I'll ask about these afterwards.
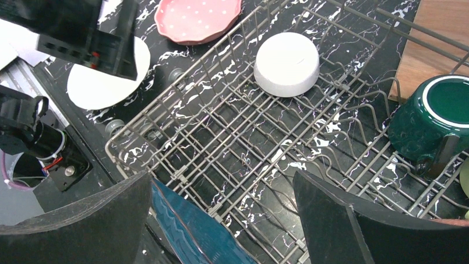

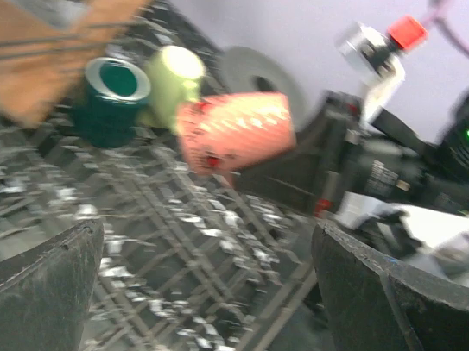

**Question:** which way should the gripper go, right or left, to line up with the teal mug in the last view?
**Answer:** left

